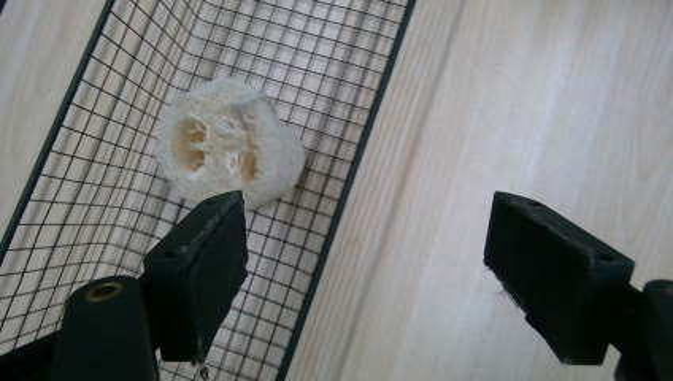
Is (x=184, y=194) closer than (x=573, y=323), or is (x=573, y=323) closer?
(x=573, y=323)

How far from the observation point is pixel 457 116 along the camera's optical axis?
23.4 cm

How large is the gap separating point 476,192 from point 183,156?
0.179 m

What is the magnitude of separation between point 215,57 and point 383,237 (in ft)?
0.568

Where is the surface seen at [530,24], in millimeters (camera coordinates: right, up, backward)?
(135, 116, -238)

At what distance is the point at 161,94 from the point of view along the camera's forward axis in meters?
0.243

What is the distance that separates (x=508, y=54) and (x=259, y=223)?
0.677 ft

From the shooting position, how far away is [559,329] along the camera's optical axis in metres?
0.071

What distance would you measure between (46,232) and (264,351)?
17.3 centimetres

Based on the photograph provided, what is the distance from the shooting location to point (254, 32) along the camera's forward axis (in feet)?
0.805

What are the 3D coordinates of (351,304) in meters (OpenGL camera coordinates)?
(0.010, -0.074, -0.225)

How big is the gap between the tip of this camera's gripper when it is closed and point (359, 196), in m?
0.118

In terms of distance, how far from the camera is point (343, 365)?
0.222m

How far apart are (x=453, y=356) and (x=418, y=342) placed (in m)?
0.024

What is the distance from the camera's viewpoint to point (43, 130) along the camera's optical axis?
0.810 ft

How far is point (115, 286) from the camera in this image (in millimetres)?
62

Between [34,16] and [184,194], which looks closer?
[184,194]

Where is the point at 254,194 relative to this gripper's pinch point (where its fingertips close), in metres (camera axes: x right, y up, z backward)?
(-0.047, 0.006, -0.044)

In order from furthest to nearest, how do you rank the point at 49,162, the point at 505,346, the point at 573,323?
the point at 49,162, the point at 505,346, the point at 573,323

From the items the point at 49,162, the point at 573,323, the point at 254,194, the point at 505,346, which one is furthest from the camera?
the point at 49,162

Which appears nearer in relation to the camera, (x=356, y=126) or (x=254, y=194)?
(x=254, y=194)

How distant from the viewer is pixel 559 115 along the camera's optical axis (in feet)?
0.759

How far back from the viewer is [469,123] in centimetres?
23.3

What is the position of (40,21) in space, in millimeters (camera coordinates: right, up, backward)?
(-220, 126, -254)

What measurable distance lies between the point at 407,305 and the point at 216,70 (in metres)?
0.208

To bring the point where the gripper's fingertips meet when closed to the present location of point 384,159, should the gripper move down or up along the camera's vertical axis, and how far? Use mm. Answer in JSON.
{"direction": "up", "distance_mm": 29}

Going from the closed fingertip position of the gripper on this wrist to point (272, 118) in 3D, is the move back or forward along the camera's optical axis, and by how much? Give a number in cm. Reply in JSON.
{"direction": "forward", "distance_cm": 4.0}
